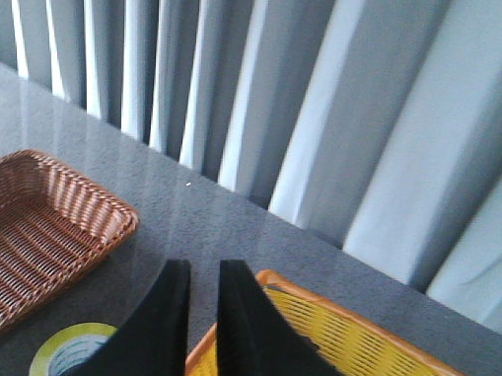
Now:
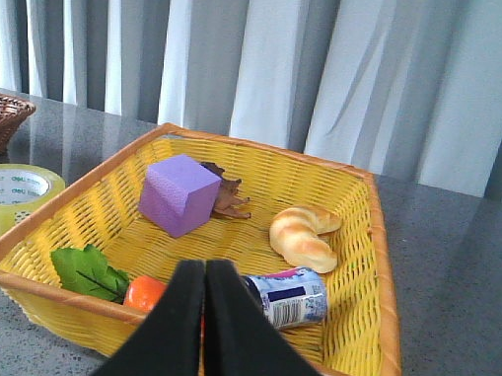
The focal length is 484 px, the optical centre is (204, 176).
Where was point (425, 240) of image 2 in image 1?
out of view
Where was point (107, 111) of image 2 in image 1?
[220, 183]
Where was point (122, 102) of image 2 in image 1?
[237, 178]
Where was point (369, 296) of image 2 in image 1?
out of view
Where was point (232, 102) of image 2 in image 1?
[354, 211]
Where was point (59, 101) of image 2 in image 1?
[174, 160]
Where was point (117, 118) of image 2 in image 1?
[227, 199]
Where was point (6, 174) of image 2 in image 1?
[91, 338]
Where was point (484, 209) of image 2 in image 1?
out of view
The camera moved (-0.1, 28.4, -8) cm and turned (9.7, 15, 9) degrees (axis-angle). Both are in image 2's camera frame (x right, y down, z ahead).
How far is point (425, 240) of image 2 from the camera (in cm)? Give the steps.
Match in image 1: out of view, so can't triangulate
Estimated depth ≈ 60.8 cm
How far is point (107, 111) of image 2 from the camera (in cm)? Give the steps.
Match in image 1: (220, 183)
Lens distortion: small
Without the rotation = (220, 183) rotated by (-9.7, -15, -9) degrees = (98, 275)
Parallax in y = 275 - 111 = 164 px
Pixels from centre = 275 - 176 = 99 px
Depth = (focal length * move down - pixels from centre * move ahead) / parallax = (484 * 28.4 - 99 * (-8)) / 164 = (13745.6 - (-792)) / 164 = 14537.6 / 164 = 88.6 cm
